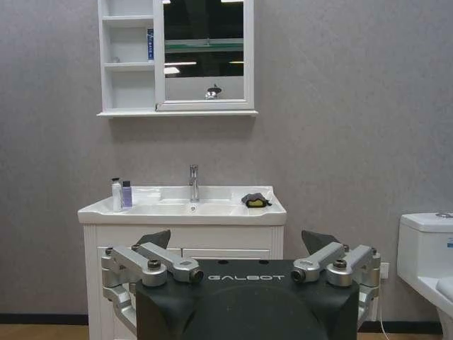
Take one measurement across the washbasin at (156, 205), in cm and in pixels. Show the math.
Real span ≈ 79.8 cm
Endpoints: (88, 205), (281, 205)
Span in pixels = 281 - 88 = 193 px
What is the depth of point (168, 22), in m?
1.175
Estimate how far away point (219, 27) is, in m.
1.174
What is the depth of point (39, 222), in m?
1.356
